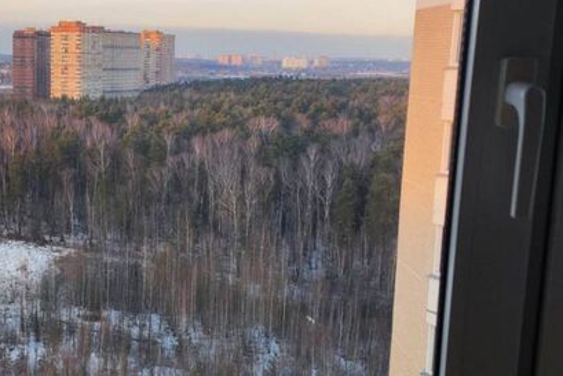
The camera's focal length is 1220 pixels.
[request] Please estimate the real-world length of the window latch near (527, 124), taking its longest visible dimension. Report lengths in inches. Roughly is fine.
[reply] From one end to the other, the window latch near (527, 124) is roughly 6 inches.
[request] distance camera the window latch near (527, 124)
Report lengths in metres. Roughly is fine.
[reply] The estimated depth of the window latch near (527, 124) from the camera is 1.16 metres.
